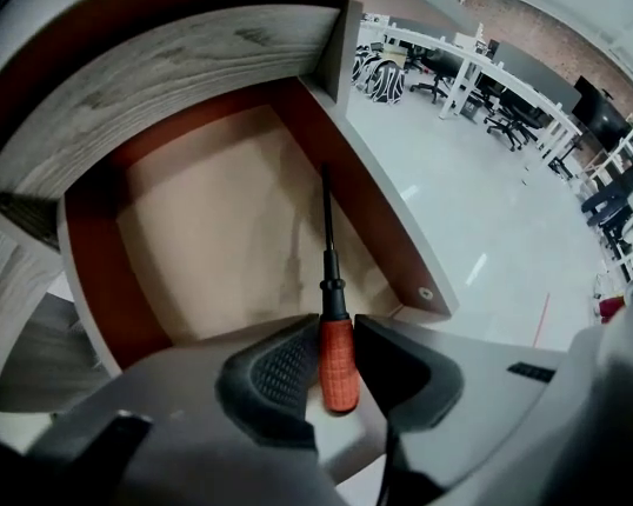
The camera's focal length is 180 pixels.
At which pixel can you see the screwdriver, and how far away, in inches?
(331, 300), 4.7 inches
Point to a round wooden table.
I don't see the round wooden table anywhere in the frame.
